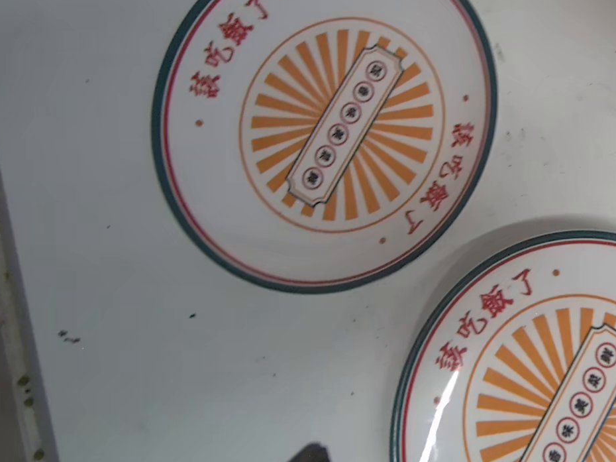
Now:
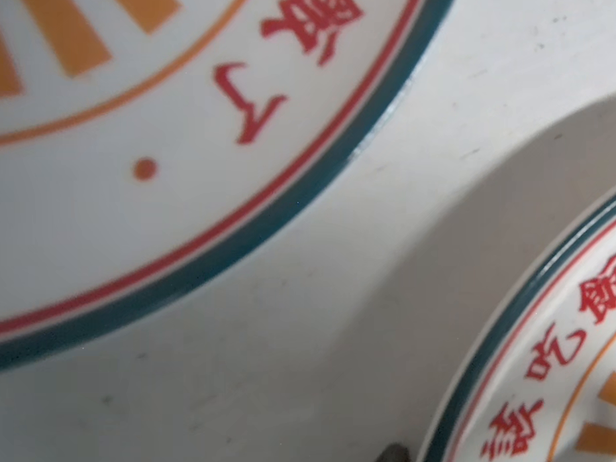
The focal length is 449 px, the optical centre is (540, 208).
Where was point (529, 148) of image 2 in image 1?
[508, 243]
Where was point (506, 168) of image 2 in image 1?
[498, 250]
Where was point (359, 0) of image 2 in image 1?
[449, 191]
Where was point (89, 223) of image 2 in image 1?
[366, 254]
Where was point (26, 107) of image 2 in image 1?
[357, 220]
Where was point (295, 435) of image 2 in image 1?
[408, 347]
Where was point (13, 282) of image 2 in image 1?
[346, 268]
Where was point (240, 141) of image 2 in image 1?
[409, 232]
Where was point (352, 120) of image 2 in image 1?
[440, 227]
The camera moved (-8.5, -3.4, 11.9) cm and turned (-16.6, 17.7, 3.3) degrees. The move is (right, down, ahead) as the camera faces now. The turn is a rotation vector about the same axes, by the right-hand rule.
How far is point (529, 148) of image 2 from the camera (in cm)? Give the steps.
Match in image 1: (508, 243)
Lens distortion: small
With the camera's turn undone = (508, 243) rotated by (16.6, -17.7, -3.3) degrees = (356, 114)
Disparity in x = 356 - 529 = -173 px
Pixels from centre = 356 - 540 = -184 px
Depth = (focal length * move right - pixels from centre * move ahead) / disparity = (449 * (-8.5) - (-184) * 11.9) / (-173) = (-3816.5 - (-2189.6)) / (-173) = -1626.9 / (-173) = 9.4 cm
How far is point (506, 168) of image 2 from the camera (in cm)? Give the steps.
Match in image 1: (498, 250)
Lens distortion: small
With the camera's turn undone = (498, 250) rotated by (16.6, -17.7, -3.3) degrees = (345, 123)
Disparity in x = 345 - 506 = -161 px
Pixels from centre = 345 - 540 = -195 px
Depth = (focal length * move right - pixels from centre * move ahead) / disparity = (449 * (-8.5) - (-195) * 11.9) / (-161) = (-3816.5 - (-2320.5)) / (-161) = -1496 / (-161) = 9.3 cm
